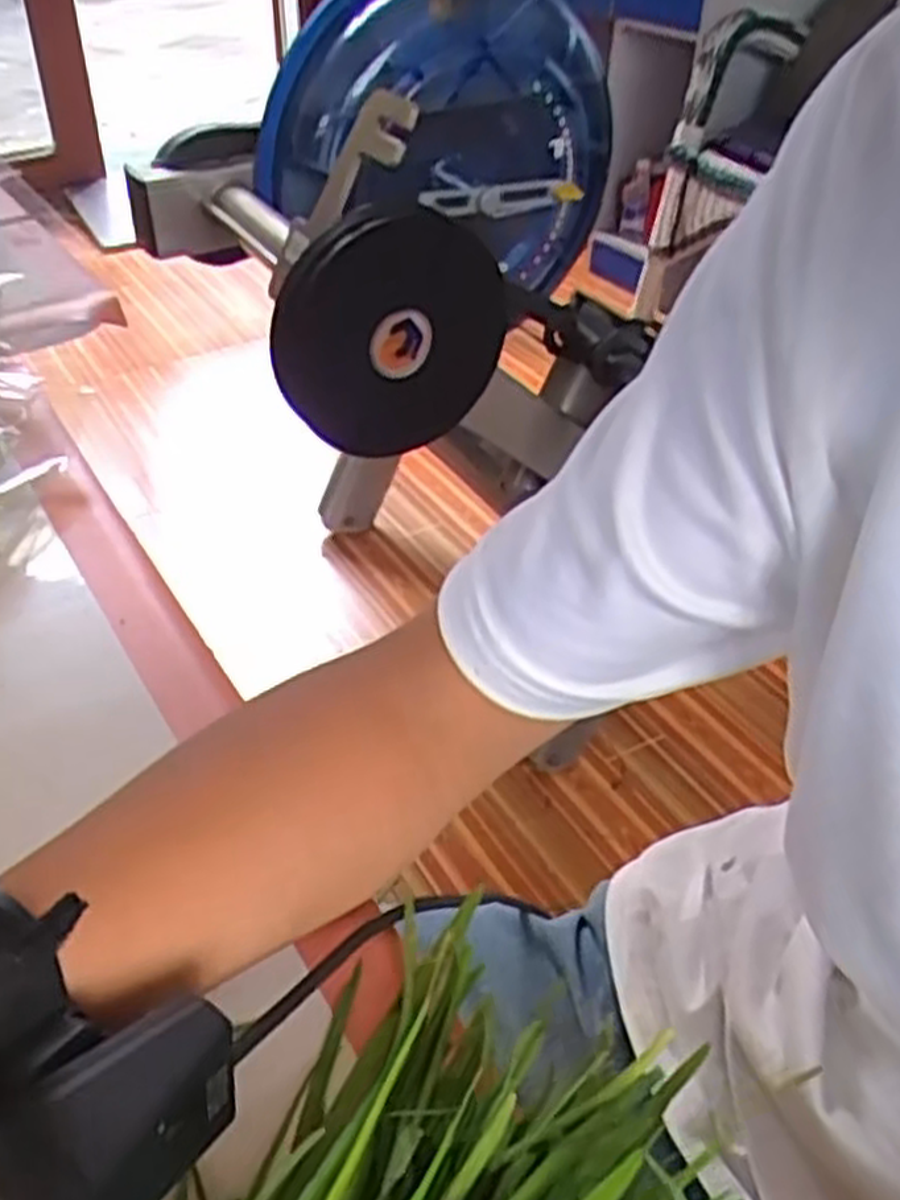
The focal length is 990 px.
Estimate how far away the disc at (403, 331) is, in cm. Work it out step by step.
Endpoints: (390, 208), (388, 457)
True size ≈ 24.2 cm
Size in pixels = √((390 − 388)² + (457 − 208)²) = 249 px
Depth = focal length × true size / size in pixels = 990 × 24.2 / 249 = 96.2 cm
